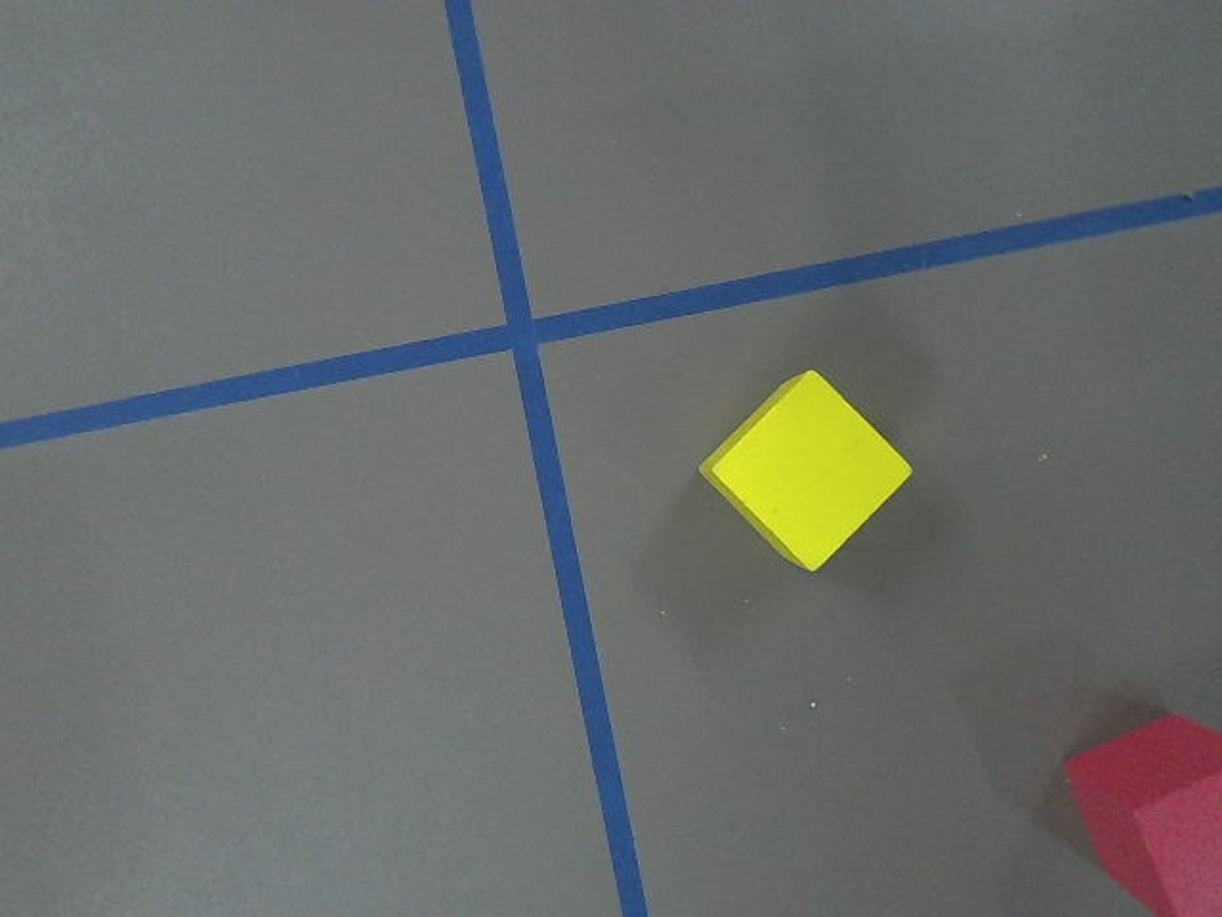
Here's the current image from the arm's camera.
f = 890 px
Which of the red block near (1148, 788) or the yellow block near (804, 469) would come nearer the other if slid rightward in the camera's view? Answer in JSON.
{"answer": "the yellow block"}

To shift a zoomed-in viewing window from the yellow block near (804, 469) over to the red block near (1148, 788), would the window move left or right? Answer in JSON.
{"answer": "right"}

